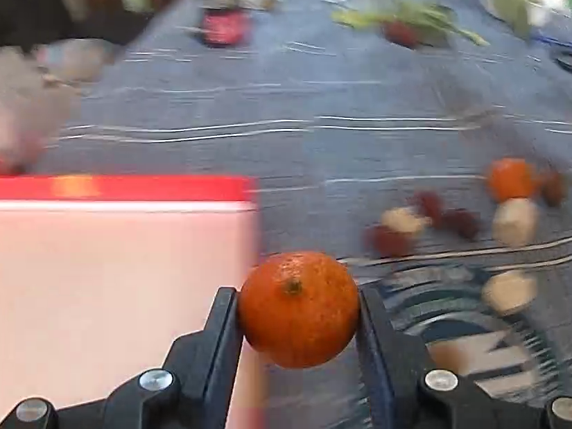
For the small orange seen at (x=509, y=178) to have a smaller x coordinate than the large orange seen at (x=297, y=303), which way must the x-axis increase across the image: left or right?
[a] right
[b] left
b
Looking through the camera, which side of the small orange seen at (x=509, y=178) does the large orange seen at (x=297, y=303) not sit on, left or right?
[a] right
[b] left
a
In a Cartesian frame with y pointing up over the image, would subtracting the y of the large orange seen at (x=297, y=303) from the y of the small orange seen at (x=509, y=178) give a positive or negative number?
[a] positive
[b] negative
a
